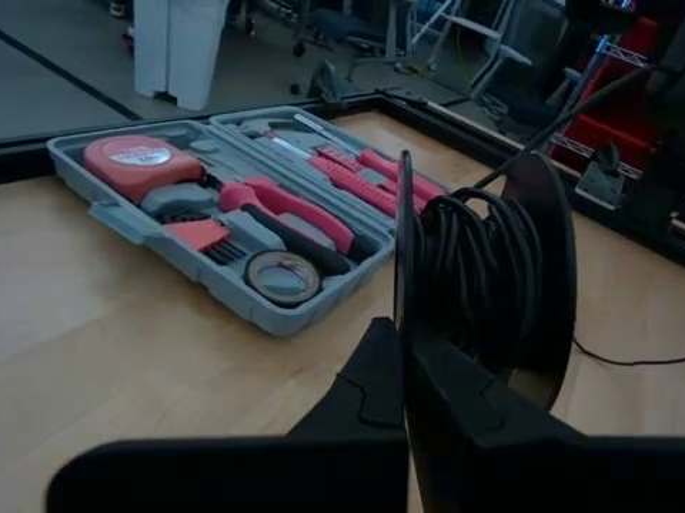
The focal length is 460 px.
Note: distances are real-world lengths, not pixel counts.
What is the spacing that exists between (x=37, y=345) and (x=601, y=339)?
1.157 ft

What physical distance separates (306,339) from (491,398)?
19.1cm

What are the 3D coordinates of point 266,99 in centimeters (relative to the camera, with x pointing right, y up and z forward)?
(-46.7, 97.1, 287.1)

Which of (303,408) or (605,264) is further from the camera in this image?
(605,264)

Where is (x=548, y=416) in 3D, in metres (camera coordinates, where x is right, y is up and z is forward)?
(0.029, -0.022, 0.062)

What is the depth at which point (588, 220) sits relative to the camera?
0.539 metres

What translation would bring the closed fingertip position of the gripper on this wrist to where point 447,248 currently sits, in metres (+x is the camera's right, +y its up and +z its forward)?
(0.012, 0.022, 0.008)

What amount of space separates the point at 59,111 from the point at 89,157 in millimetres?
2165

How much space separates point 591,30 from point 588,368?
0.209 metres

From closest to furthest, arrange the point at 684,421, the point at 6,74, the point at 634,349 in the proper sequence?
the point at 684,421 → the point at 634,349 → the point at 6,74

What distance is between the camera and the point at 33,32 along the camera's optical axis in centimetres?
274.2

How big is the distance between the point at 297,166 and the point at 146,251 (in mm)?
145

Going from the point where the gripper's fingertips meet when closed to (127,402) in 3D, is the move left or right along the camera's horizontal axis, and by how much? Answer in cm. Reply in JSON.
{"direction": "left", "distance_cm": 10.4}

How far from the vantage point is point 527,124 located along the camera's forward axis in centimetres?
283.4

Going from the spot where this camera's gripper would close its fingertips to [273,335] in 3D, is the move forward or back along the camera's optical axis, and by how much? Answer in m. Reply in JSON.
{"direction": "forward", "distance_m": 0.139}

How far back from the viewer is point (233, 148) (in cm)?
36.3

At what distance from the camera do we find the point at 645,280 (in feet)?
1.480

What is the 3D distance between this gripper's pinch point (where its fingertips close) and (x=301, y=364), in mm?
138

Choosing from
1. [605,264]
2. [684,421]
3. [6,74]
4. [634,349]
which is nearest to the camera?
[684,421]

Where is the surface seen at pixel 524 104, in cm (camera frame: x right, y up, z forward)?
(113.8, 95.0, 283.6)

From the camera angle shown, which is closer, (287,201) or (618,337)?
(287,201)

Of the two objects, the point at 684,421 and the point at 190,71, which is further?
the point at 190,71

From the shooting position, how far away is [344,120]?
56.9 cm

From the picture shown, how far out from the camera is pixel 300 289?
0.257 metres

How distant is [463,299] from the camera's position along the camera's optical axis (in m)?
0.111

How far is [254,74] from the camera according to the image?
3129 mm

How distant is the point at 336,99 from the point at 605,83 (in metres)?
1.508
